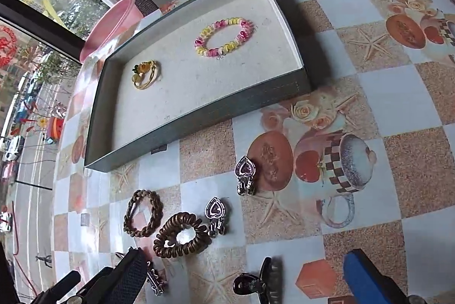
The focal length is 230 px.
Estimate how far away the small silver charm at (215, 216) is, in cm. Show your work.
Physical size ≈ 3.2 cm
Opposite edges: (214, 197), (217, 233)
Apparent size = √((217 − 214)² + (233 − 197)²) = 36 px
Depth = focal length × physical size / apparent size = 230 × 3.2 / 36 = 20.4 cm
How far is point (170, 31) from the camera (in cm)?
29.6
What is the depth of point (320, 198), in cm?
17.5
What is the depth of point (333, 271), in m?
0.160
